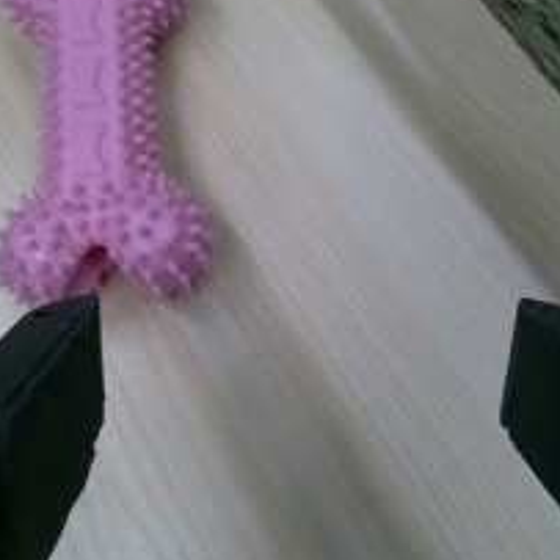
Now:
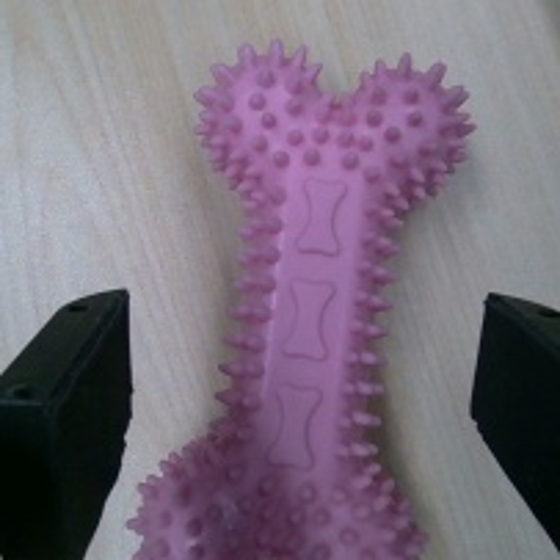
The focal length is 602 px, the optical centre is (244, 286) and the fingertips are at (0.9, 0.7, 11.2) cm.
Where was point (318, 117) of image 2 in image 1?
out of view
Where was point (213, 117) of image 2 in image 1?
out of view
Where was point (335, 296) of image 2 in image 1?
[104, 64]
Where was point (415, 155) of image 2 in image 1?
out of view
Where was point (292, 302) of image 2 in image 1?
[73, 76]
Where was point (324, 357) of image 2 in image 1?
[102, 101]
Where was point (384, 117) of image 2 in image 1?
out of view
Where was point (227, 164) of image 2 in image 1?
[22, 15]
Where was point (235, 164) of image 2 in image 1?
[25, 11]
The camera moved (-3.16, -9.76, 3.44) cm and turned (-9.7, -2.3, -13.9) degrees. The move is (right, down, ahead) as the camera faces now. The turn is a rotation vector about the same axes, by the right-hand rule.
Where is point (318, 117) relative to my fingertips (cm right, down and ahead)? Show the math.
Same point in image 1: out of view, so can't triangulate
Depth ≈ 12.5 cm
Right of the camera = (x − centre x) × depth ÷ focal length = (318 − 244) × 12.5 ÷ 602 = 1.5 cm
Down from the camera = (y − centre y) × depth ÷ focal length = (117 − 286) × 12.5 ÷ 602 = -3.5 cm
From the fingertips = (right, down, depth) − fingertips = (1.5, -3.5, 12.5) − (0.9, 0.7, 11.2) = (0.6, -4.2, 1.3) cm
Between the fingers? no
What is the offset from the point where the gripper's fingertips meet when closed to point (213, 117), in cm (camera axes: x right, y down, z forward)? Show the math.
Same point in image 1: out of view, so can't triangulate
Depth ≈ 12.8 cm
Right of the camera = (x − centre x) × depth ÷ focal length = (213 − 244) × 12.8 ÷ 602 = -0.7 cm
Down from the camera = (y − centre y) × depth ÷ focal length = (117 − 286) × 12.8 ÷ 602 = -3.6 cm
From the fingertips = (right, down, depth) − fingertips = (-0.7, -3.6, 12.8) − (0.9, 0.7, 11.2) = (-1.6, -4.3, 1.6) cm
Between the fingers? no
